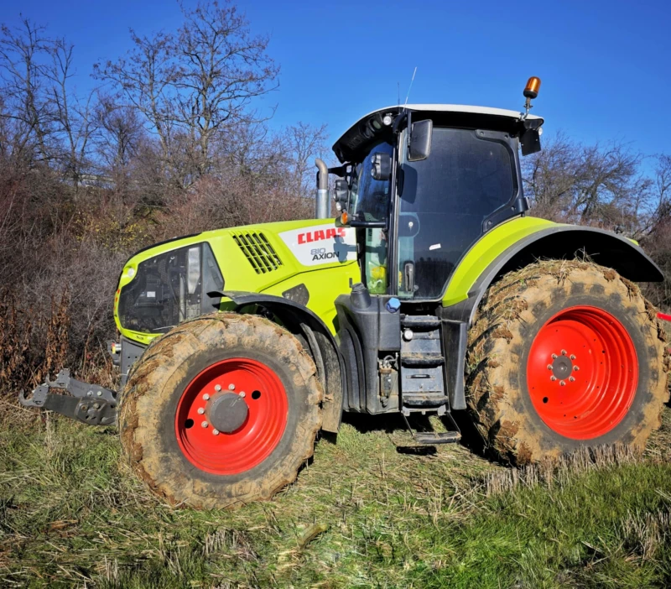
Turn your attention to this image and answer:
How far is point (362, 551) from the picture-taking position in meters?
2.88

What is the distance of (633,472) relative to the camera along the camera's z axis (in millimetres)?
3598

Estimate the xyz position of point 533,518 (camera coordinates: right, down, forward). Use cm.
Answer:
(109, 123, 308)

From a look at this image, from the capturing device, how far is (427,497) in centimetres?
357

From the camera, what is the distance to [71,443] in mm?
4258

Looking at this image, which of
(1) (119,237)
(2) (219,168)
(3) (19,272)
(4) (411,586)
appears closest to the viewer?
(4) (411,586)

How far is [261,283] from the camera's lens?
4.25m

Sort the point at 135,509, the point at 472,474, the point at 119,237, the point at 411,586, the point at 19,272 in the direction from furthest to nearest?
the point at 119,237
the point at 19,272
the point at 472,474
the point at 135,509
the point at 411,586

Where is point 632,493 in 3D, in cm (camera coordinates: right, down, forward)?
(174, 117, 329)

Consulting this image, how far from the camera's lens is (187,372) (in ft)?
11.1

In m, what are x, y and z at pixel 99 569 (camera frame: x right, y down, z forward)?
(-1.10, 1.28, 2.61)

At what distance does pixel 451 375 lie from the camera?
401 cm

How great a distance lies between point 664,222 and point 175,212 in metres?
13.3

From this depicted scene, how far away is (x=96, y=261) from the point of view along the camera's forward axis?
7.95 meters

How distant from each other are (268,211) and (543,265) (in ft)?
25.5

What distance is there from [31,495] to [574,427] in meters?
3.73

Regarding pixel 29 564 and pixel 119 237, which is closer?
pixel 29 564

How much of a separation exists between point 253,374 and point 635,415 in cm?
282

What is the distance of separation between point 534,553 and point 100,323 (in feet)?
18.4

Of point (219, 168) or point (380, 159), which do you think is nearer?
point (380, 159)

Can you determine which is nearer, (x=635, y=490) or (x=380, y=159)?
(x=635, y=490)

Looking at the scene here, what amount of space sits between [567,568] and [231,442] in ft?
6.90

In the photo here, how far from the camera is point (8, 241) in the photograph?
748 cm
